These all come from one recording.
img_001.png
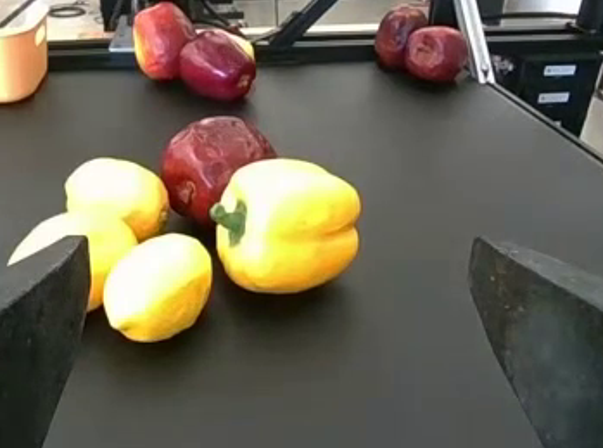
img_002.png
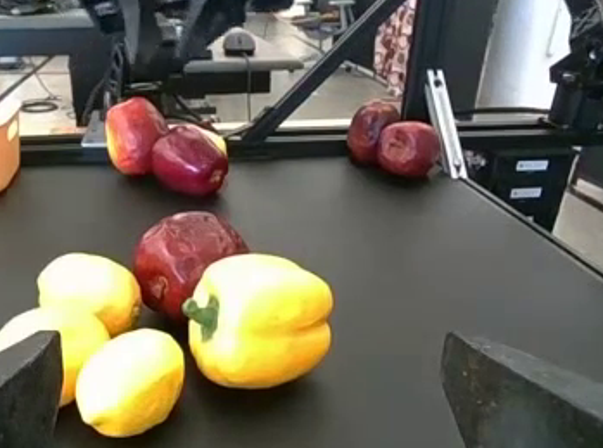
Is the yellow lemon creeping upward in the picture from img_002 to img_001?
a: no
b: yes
b
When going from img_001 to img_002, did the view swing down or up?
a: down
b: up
b
